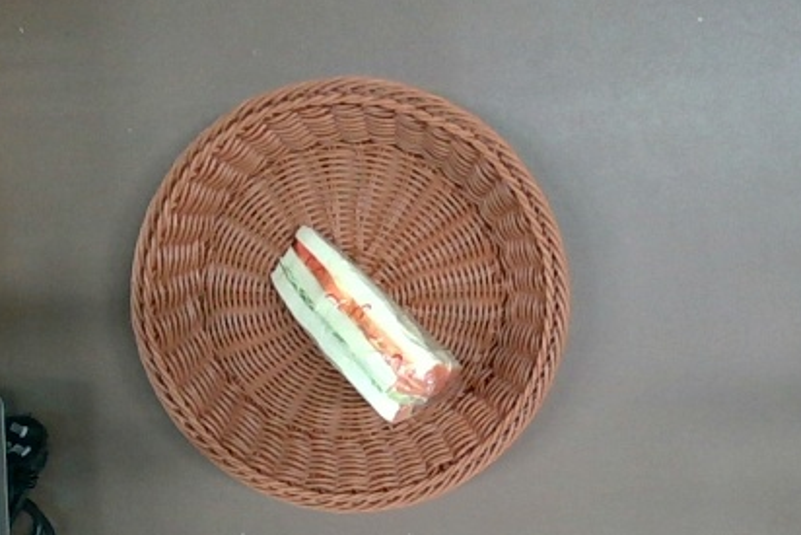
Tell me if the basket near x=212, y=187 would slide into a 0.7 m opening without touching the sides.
Yes.
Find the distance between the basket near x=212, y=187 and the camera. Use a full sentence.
Looking through the camera, the basket near x=212, y=187 is about 506 mm away.
